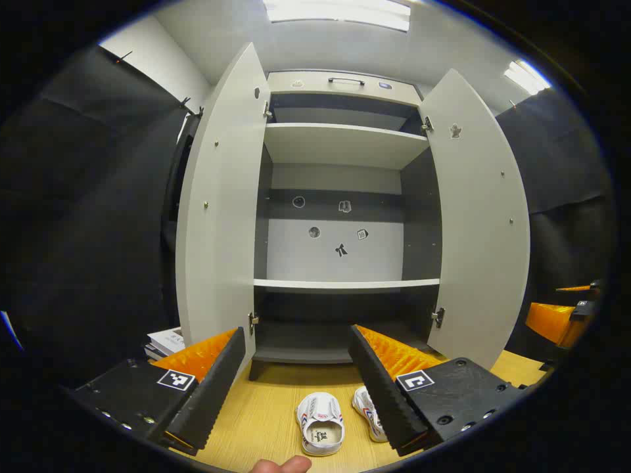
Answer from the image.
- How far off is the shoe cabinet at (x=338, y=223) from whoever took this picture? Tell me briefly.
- About 70.0 centimetres.
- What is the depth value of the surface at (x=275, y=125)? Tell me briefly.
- It's 47.5 centimetres away.
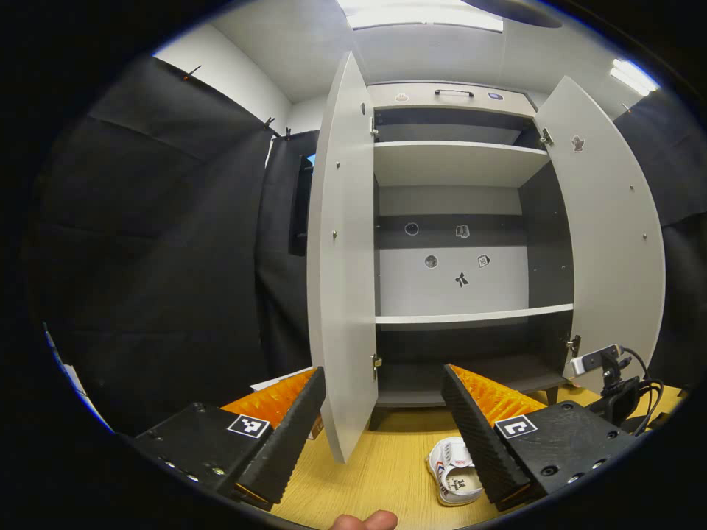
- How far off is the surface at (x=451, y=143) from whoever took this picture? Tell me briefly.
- About 45.4 centimetres.
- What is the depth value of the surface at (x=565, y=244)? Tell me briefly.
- It's 36.9 centimetres away.
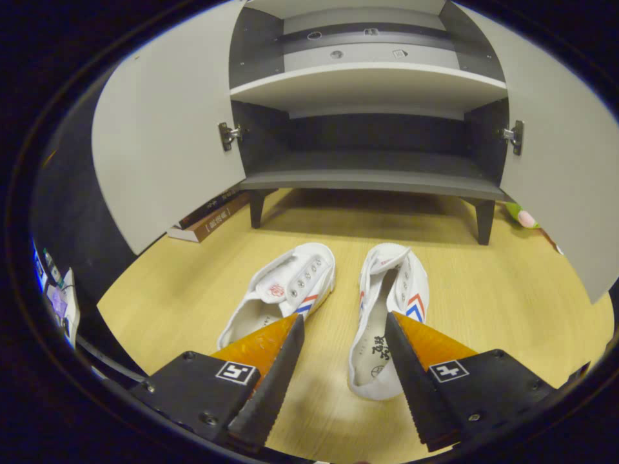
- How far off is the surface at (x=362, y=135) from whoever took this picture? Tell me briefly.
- About 47.9 centimetres.
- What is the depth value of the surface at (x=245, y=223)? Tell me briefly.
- It's 48.5 centimetres away.
